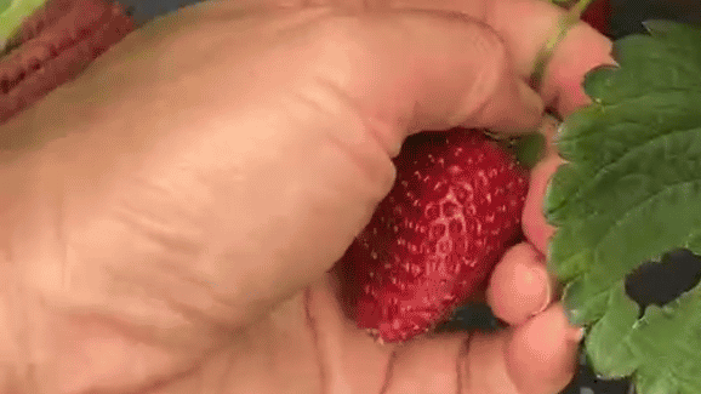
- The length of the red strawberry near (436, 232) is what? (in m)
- Probably 0.041 metres.
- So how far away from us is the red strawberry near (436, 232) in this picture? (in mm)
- Depth: 371 millimetres.
